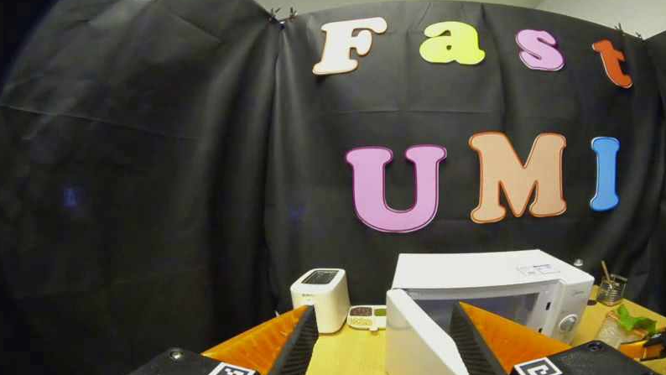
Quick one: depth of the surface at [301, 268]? 0.880 meters.
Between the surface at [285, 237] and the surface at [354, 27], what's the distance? 0.933 meters.
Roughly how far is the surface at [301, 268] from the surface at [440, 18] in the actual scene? 1.174 meters.
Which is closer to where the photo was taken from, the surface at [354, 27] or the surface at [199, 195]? The surface at [199, 195].
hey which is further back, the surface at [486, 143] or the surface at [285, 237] The surface at [285, 237].
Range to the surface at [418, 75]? 0.789 meters.
